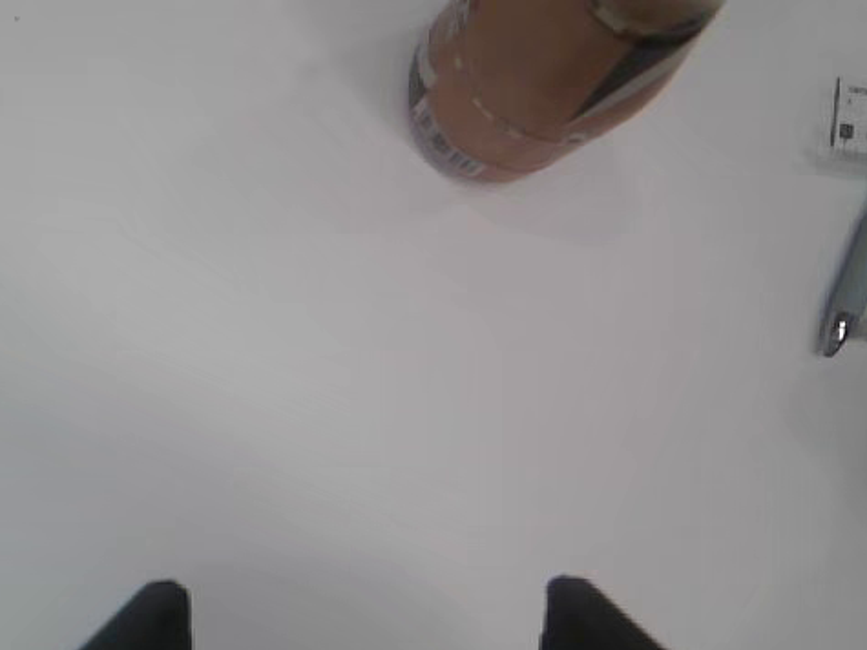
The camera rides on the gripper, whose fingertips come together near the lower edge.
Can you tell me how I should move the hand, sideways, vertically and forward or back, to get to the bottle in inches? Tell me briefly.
That's 1.5 inches right, 2.7 inches up and 5.5 inches forward.
